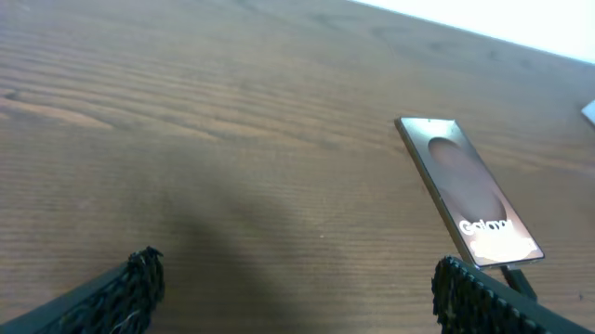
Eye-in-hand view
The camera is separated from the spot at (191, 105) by 0.250 meters.
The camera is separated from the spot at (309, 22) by 0.398 meters.
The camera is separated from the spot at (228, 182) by 0.216 meters.
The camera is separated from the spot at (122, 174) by 0.195 meters.
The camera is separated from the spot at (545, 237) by 0.281 meters.
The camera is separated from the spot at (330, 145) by 0.271 meters.
